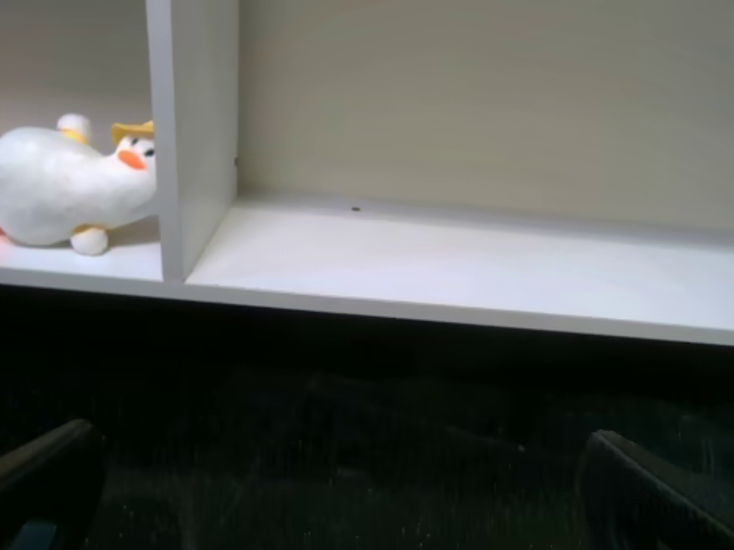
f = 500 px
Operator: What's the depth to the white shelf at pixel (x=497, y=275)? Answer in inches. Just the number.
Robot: 14.4
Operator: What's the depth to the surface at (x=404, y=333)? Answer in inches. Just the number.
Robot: 17.7
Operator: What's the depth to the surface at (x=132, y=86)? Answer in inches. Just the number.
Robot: 15.7
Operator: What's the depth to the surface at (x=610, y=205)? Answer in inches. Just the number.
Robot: 19.7
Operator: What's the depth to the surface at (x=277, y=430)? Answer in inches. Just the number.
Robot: 12.8
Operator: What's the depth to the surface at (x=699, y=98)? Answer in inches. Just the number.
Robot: 18.0
